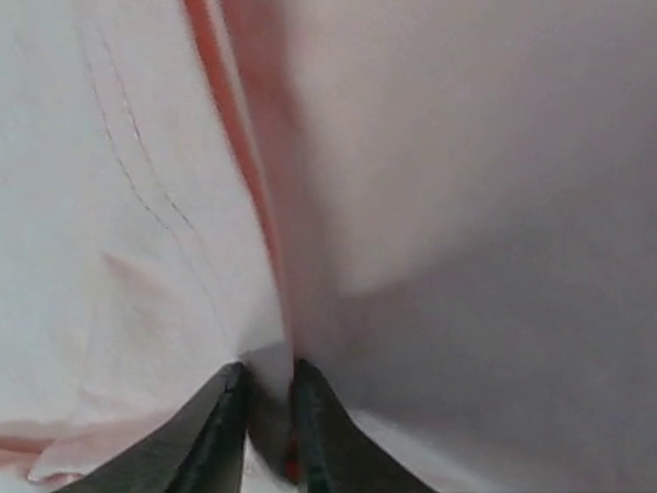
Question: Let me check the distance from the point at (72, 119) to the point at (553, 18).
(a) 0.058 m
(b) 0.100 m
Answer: b

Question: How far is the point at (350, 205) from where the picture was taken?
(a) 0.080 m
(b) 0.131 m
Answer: b

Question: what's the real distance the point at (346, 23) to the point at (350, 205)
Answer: 0.033 m.

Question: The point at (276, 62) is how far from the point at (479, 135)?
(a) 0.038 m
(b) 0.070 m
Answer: a

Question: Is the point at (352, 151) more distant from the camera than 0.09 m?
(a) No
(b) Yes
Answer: b

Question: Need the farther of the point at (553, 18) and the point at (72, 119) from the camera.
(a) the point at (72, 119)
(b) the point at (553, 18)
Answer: a

